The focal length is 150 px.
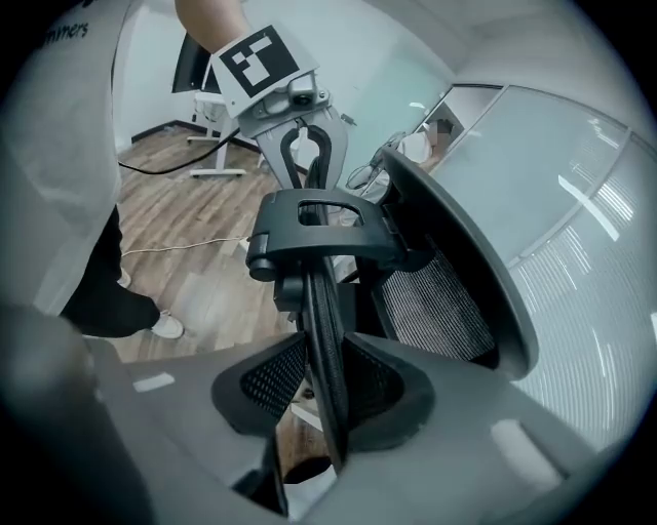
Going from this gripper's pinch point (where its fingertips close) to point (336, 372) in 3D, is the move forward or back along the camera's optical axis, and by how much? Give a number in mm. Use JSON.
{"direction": "back", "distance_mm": 24}

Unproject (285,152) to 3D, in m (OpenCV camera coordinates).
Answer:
(-0.050, -0.126, 0.155)

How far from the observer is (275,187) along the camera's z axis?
189.0 cm

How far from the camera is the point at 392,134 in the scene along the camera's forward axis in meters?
1.878

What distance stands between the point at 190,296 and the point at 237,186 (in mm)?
1322

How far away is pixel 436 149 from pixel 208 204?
7.785ft

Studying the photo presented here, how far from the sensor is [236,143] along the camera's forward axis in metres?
1.991

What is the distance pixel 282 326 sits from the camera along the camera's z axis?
103.5 centimetres

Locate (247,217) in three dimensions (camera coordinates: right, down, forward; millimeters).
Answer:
(-786, -415, 1375)

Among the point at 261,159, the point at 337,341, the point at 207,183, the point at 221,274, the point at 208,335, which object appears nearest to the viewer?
the point at 337,341

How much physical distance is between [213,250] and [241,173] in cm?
115.2

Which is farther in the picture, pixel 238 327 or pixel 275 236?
pixel 238 327

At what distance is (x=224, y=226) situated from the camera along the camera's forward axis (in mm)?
1190

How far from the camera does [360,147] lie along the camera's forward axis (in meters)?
2.070

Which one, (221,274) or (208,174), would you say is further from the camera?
(208,174)

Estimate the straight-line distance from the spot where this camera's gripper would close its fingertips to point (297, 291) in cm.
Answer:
3.5

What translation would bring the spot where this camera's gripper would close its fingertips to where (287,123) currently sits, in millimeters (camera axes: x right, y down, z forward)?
(-37, -199, 24)

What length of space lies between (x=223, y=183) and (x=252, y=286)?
50.25 inches

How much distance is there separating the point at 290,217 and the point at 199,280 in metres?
1.153

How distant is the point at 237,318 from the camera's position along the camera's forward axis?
0.900 m

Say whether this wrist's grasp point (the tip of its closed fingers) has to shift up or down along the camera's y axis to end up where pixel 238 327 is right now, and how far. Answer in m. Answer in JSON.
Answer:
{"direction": "down", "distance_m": 0.377}

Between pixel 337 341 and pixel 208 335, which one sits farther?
pixel 208 335

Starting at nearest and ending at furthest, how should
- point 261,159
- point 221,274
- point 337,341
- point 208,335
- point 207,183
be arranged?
point 337,341 < point 208,335 < point 221,274 < point 207,183 < point 261,159

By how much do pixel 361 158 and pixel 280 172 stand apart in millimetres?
2615

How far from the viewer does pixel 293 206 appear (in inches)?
4.71

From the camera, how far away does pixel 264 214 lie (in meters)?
0.116

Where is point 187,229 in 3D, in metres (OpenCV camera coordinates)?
(-1.139, -0.254, 0.980)
